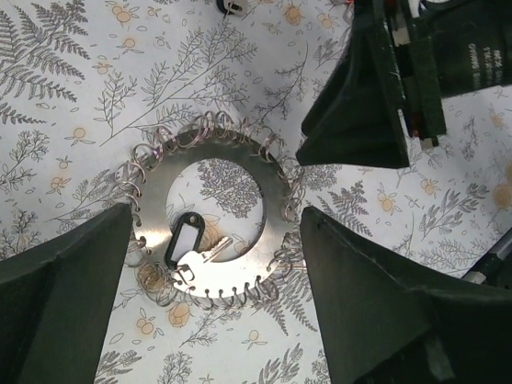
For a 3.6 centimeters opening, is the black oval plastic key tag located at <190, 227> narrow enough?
Yes

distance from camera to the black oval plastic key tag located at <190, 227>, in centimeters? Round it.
28

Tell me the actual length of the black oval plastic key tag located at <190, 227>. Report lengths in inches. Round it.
2

